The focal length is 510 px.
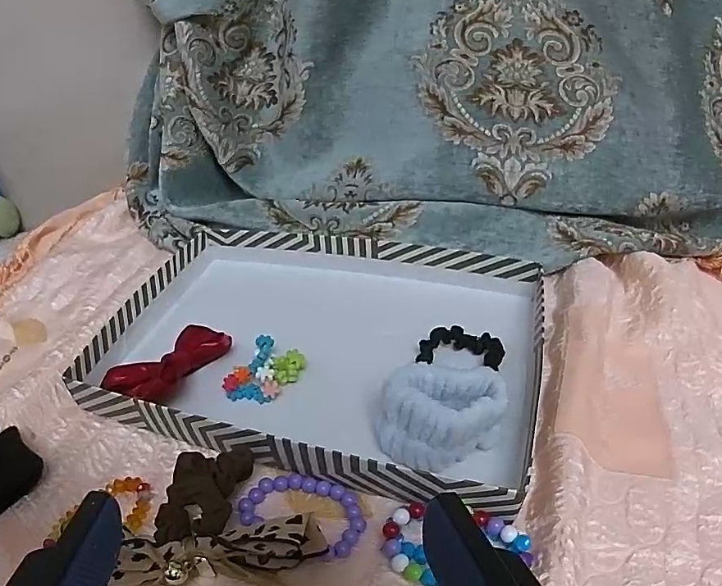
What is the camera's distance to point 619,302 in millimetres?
420

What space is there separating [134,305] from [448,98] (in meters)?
0.37

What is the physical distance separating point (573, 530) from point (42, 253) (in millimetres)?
697

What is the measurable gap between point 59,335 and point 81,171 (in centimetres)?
38.4

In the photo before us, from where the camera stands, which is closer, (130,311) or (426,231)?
(130,311)

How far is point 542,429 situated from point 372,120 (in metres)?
0.37

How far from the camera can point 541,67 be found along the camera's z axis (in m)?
0.47

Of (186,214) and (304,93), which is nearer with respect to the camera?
(304,93)

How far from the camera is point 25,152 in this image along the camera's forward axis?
706 millimetres

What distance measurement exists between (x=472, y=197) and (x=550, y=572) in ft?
1.25

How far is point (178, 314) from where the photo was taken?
17.37 inches

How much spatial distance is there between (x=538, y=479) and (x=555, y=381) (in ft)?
0.26

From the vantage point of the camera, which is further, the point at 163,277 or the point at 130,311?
the point at 163,277

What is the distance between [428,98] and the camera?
50.5 cm

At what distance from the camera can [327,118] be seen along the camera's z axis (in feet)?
1.78

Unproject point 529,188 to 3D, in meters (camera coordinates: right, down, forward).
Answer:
(0.176, -0.111, 0.498)

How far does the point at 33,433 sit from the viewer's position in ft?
1.05

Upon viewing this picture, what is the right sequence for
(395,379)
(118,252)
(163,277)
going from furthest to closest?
(118,252)
(163,277)
(395,379)

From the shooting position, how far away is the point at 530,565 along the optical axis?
224mm

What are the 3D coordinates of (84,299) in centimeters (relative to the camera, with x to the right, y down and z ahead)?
(-29.6, 0.0, 48.8)

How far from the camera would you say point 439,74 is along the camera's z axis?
49.6 cm

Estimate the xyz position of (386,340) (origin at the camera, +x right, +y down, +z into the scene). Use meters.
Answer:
(0.020, 0.037, 0.393)

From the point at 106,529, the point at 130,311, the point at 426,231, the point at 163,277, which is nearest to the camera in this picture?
the point at 106,529
